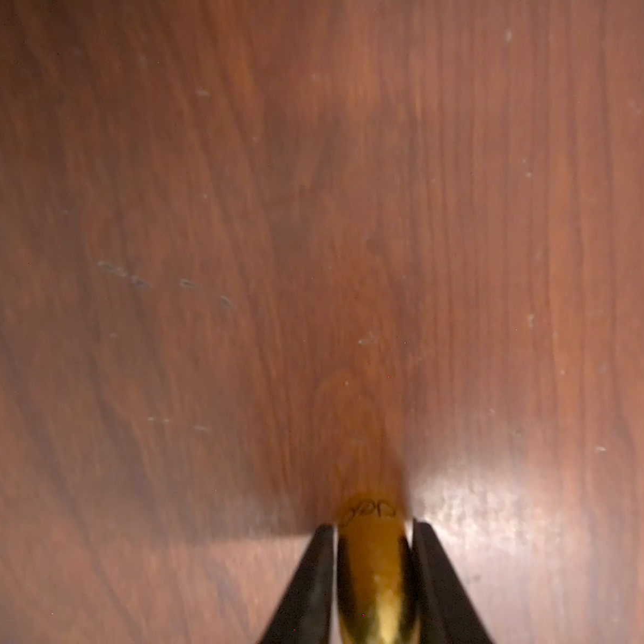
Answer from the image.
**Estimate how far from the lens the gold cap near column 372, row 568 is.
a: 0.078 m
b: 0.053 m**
a

